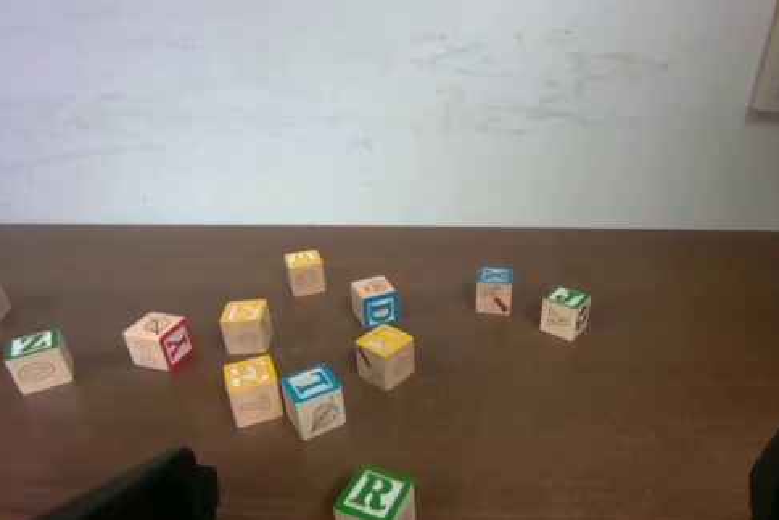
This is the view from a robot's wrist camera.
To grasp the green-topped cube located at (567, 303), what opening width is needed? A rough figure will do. Looks like 4 cm.
